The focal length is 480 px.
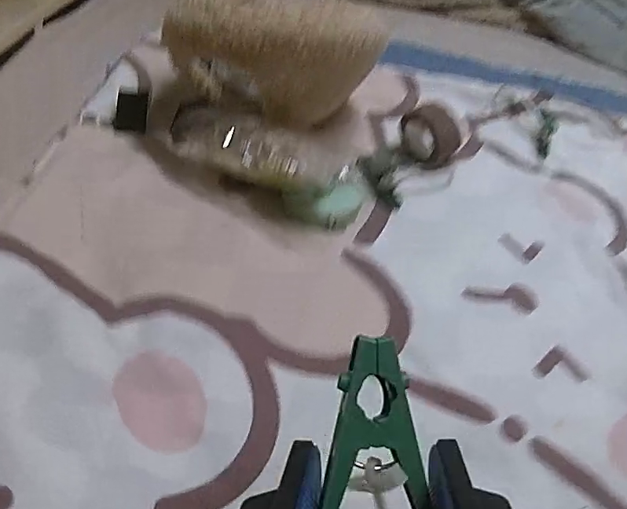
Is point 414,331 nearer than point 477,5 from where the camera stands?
Yes

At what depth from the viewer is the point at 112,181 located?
0.282 m

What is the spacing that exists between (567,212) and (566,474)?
201mm

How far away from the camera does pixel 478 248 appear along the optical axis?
28.3cm

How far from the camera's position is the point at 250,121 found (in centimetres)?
28.5

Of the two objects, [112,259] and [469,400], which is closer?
[469,400]

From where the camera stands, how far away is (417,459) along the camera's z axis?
0.347ft

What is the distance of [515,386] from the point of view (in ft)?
0.686

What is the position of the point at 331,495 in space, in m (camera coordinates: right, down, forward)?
(0.003, 0.056, 0.104)

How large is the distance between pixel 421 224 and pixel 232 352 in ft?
0.481

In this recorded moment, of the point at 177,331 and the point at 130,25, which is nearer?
the point at 177,331

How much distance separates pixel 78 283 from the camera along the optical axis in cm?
22.2

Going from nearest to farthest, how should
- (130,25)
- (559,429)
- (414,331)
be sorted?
(559,429), (414,331), (130,25)

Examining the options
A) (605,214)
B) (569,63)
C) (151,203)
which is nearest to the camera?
(151,203)

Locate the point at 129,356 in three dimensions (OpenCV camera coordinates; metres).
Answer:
(-0.083, 0.042, 0.201)

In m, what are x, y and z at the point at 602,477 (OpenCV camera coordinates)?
(0.131, 0.098, 0.173)

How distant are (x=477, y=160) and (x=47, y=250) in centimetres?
29.8

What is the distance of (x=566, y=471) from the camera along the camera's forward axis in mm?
176

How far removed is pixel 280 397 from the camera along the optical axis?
0.649ft

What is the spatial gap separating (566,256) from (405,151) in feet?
0.452

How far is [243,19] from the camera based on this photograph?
0.240 meters

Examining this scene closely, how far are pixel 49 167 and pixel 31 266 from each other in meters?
0.089

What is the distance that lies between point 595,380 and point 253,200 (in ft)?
0.716
